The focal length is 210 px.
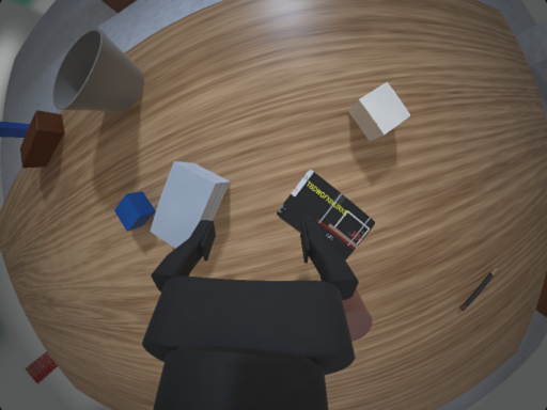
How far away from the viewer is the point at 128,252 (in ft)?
0.744

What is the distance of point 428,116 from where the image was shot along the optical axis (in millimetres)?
173

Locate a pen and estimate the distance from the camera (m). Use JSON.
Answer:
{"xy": [478, 289], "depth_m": 0.186}

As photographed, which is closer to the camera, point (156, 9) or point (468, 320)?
point (468, 320)

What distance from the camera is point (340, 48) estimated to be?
0.565 feet

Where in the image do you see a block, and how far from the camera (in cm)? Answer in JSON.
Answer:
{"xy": [187, 202], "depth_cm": 16.6}

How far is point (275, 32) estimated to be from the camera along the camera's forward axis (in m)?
0.175

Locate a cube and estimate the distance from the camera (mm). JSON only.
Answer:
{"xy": [378, 112], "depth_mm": 147}

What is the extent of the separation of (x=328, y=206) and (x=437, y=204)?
13.0 centimetres

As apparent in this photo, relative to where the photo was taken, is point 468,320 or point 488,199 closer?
point 488,199

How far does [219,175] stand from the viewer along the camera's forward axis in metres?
0.202

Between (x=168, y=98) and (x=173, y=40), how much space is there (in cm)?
8.6

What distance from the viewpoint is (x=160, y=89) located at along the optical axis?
194 millimetres

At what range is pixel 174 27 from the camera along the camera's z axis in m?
0.181

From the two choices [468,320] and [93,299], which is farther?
[93,299]

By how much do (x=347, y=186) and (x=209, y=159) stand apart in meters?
0.137

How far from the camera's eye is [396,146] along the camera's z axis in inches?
7.17

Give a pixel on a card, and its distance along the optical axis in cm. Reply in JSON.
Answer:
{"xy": [328, 213], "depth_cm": 19.7}

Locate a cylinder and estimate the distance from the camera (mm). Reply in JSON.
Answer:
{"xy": [357, 316], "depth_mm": 160}

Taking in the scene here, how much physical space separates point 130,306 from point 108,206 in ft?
0.502

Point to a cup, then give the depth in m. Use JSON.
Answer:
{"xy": [105, 79], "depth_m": 0.130}

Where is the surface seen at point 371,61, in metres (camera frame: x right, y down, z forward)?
(0.103, -0.152, 0.171)

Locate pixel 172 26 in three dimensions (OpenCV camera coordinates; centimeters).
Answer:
(-13.0, -23.0, 18.1)
